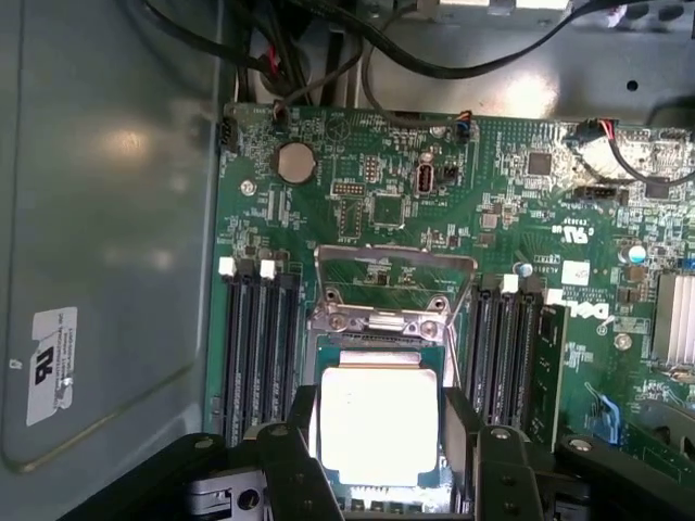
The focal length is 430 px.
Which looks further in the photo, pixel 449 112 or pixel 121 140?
pixel 449 112

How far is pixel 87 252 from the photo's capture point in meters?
0.128

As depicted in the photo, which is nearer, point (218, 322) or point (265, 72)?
point (265, 72)

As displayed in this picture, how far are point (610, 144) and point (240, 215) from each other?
183 millimetres

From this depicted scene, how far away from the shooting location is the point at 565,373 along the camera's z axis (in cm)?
21.7

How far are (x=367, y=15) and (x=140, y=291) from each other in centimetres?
18.3

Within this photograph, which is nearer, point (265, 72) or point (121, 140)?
point (121, 140)

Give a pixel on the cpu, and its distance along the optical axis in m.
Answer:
(378, 418), 0.141 m

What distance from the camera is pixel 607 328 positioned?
0.705ft

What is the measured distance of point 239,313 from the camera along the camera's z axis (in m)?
0.224

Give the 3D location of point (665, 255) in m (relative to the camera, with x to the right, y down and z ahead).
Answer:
(0.159, -0.005, 0.212)

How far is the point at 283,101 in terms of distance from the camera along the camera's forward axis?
0.192 metres

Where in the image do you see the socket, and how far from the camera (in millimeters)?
(380, 316), 216 millimeters

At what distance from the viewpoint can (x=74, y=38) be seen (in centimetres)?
11.6

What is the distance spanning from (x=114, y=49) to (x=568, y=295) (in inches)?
8.65

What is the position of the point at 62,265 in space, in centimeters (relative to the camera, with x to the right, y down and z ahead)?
(-8.0, 0.0, 11.8)

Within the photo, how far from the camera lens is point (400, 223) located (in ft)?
0.719

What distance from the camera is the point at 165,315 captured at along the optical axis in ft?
0.607

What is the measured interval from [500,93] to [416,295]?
0.117 metres
